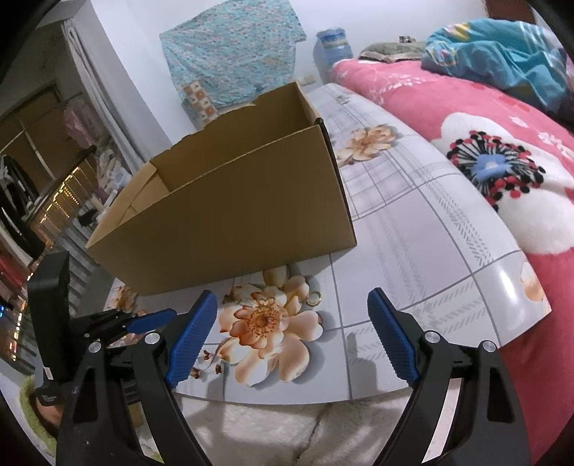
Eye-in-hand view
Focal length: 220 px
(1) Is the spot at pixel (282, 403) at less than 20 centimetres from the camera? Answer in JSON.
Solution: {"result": true}
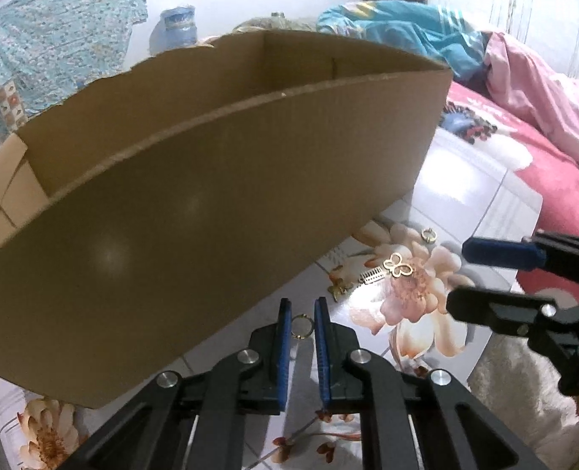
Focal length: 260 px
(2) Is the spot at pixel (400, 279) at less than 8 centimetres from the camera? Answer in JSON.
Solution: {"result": false}
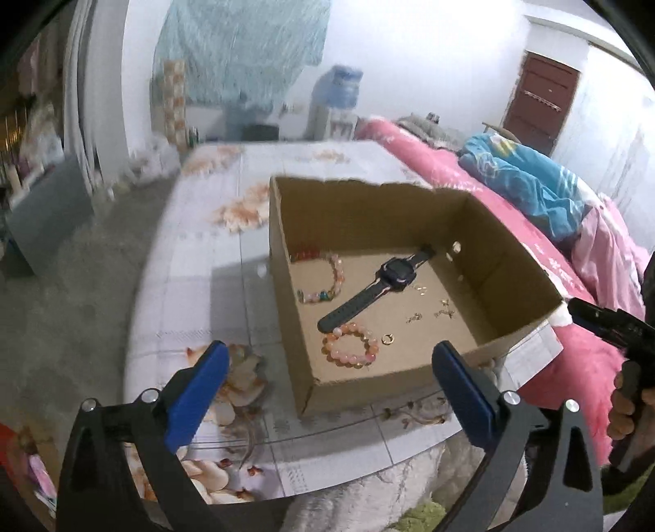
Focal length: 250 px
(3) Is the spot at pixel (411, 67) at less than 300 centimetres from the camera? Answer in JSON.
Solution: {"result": true}
